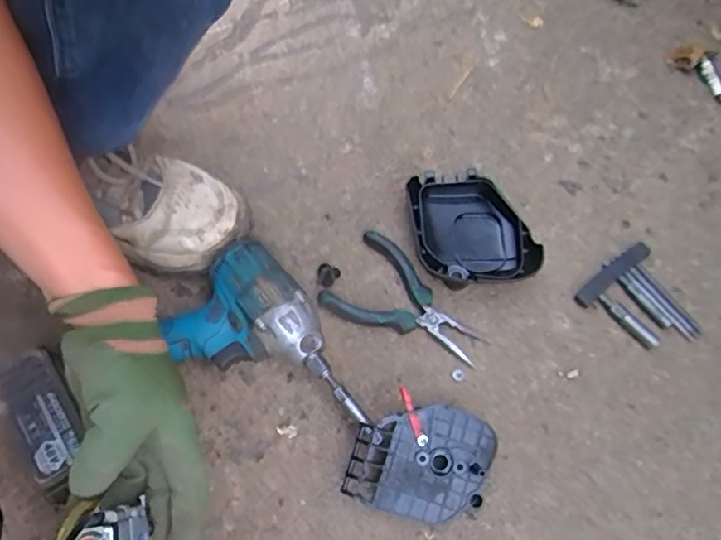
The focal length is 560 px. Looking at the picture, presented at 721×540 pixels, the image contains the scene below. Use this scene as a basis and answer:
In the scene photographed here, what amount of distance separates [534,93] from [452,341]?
0.31 meters

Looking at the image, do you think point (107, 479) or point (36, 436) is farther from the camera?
point (36, 436)

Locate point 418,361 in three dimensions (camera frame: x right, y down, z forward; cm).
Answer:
(5.3, 8.3, 50.3)

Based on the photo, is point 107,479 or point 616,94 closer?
point 107,479

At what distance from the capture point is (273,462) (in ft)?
1.54

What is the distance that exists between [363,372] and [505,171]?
0.26 metres

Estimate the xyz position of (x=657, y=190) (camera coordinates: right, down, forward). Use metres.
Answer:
(0.298, -0.079, 0.568)

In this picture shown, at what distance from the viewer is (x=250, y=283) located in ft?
1.55

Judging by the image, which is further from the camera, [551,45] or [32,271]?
[551,45]

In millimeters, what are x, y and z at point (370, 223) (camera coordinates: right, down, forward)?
(10, -47, 557)

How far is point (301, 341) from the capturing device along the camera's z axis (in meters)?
0.46

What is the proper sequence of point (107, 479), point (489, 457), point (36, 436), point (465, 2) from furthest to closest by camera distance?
point (465, 2)
point (489, 457)
point (36, 436)
point (107, 479)

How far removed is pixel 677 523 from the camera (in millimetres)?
449

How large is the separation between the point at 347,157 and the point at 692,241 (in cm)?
35.0

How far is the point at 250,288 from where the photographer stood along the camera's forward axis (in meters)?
0.47

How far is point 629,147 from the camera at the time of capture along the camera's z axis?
23.26 inches

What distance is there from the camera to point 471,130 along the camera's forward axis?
1.986ft

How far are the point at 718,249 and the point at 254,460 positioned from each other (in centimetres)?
47.3

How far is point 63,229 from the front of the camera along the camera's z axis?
32.6 cm

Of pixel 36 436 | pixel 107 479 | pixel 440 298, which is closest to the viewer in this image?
pixel 107 479

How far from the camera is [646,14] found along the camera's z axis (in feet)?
2.17

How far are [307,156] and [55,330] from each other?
301 millimetres

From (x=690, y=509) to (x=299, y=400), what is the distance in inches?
13.05
